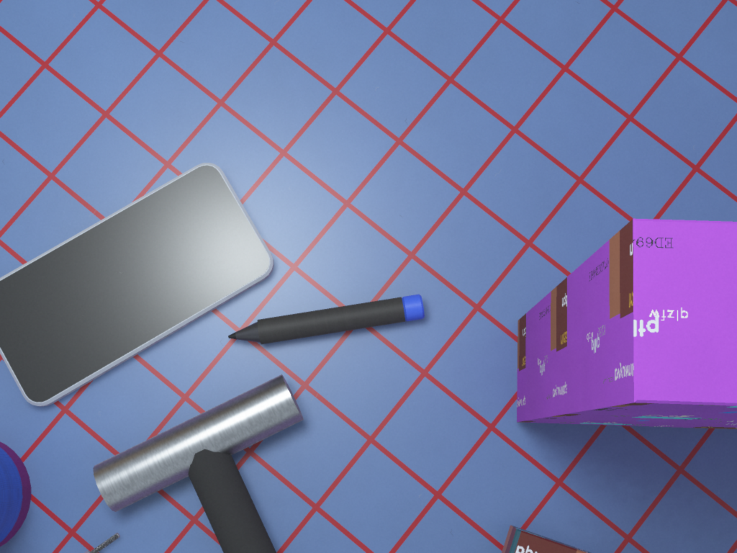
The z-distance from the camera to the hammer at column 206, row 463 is 57 cm.
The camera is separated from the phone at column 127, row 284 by 60 cm.
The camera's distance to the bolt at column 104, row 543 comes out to 58 cm.
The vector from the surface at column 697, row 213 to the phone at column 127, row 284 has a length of 32 cm.
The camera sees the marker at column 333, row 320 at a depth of 59 cm.
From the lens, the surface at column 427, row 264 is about 61 cm away.
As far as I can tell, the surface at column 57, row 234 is 61 cm from the camera.
